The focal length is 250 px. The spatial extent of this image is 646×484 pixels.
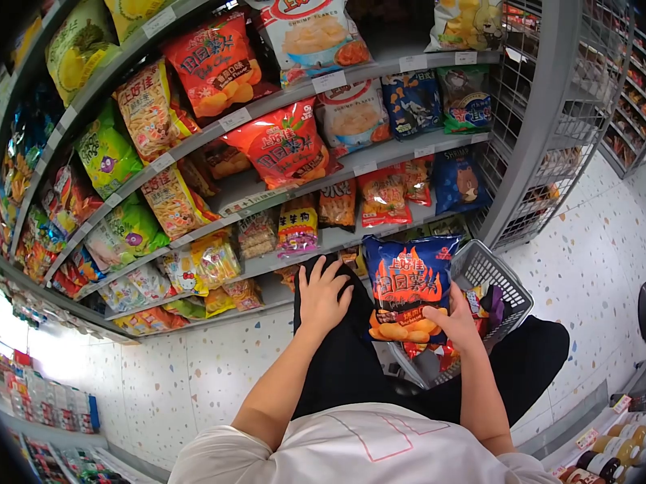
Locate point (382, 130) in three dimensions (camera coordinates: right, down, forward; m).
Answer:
(0.131, -0.250, 0.508)

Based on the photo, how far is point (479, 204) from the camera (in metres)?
0.646

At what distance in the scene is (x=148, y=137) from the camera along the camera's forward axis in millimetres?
332

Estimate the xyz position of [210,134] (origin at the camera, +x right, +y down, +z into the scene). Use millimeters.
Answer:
(-199, -186, 374)

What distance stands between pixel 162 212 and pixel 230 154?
0.224 metres

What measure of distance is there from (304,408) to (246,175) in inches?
22.89

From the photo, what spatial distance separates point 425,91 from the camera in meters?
0.443

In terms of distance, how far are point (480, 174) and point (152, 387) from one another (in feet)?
5.888

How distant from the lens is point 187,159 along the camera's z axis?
0.533 meters

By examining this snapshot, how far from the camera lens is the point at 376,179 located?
2.199 ft

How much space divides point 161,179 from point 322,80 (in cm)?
39.8

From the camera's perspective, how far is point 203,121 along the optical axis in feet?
1.167

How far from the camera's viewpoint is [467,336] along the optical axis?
0.360 metres

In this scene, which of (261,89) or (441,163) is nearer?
(261,89)

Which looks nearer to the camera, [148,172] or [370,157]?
[148,172]

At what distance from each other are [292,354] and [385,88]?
56.0 cm

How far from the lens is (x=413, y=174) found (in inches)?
26.11

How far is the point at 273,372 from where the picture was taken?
0.385 metres

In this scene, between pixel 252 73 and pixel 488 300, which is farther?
pixel 488 300

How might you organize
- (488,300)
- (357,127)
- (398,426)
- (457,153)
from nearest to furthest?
(398,426)
(357,127)
(457,153)
(488,300)

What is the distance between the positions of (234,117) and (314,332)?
40.3 centimetres

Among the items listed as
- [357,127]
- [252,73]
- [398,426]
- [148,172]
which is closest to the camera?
[398,426]

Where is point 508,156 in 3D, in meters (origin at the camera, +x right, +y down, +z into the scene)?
(0.469, -0.219, 0.475)
